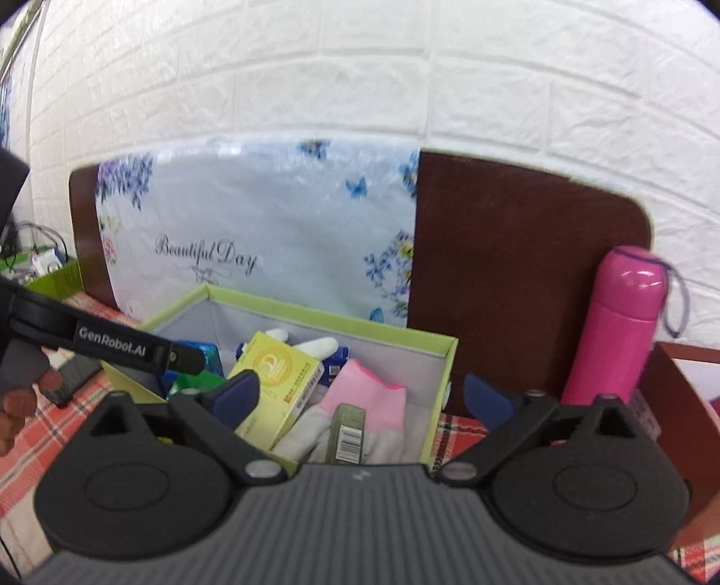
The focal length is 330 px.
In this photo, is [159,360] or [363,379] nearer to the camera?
[159,360]

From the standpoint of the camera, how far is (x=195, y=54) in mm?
281

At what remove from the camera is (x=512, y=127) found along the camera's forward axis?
22.9 cm

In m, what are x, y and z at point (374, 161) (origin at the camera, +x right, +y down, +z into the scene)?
(0.010, -0.106, 0.256)

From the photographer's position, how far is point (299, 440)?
0.819ft

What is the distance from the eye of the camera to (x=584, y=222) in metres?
0.22

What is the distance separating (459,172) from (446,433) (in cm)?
23.0

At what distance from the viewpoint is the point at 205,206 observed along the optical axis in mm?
324

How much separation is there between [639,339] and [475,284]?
144 mm

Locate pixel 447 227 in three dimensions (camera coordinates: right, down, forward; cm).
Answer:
(6.7, -5.3, 25.8)

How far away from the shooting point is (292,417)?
0.818ft

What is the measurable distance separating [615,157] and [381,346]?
27.0 centimetres

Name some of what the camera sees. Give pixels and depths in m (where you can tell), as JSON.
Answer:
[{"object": "yellow box", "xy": [274, 373], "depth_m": 0.262}, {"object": "pink-and-white cloth", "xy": [364, 396], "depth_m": 0.280}, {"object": "brown headboard", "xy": [517, 270], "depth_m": 0.251}, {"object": "light-green box", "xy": [443, 373]}, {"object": "olive box", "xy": [348, 427], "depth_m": 0.242}, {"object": "pink flask", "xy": [616, 324], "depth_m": 0.190}]

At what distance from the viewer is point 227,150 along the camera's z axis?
0.29 metres

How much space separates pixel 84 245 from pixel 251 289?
421 mm

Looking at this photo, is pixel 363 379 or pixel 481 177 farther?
pixel 363 379

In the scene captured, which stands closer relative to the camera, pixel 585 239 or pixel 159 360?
pixel 159 360

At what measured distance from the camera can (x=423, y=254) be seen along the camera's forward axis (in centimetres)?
27.2
